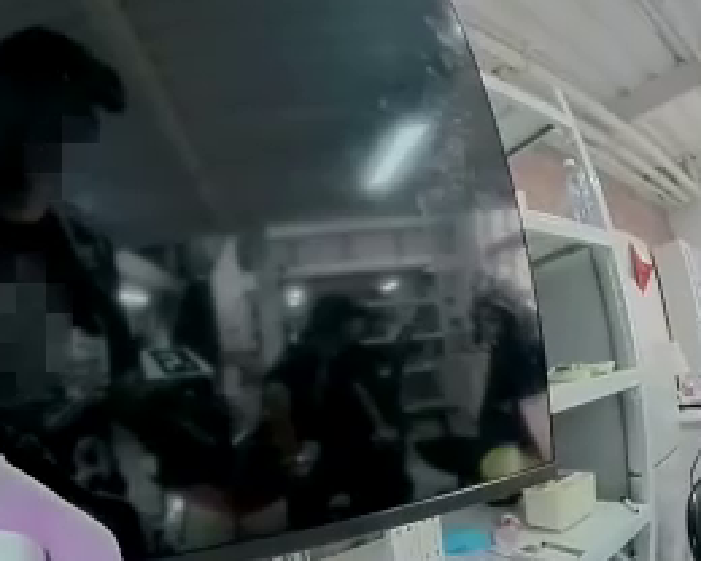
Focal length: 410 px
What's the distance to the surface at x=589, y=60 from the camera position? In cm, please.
Estimated at 253.8 centimeters.

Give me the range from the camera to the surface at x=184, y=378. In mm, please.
Around 218 millimeters.

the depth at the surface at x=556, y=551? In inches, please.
I'd say 35.5 inches.

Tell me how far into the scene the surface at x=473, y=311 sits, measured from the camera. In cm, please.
About 30.3 centimeters from the camera.

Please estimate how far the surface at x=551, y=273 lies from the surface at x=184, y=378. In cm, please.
Close to 165.5 centimeters.

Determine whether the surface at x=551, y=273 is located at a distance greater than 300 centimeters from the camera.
No

